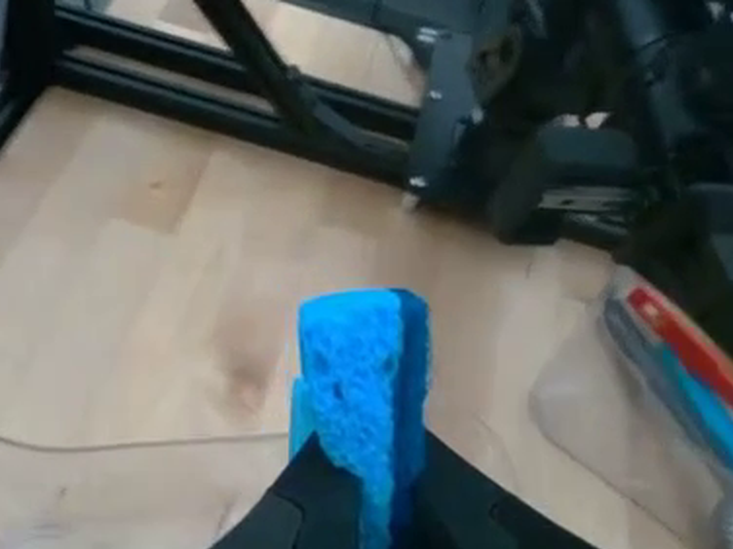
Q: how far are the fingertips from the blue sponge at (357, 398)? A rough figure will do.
About 3 centimeters from the blue sponge at (357, 398).
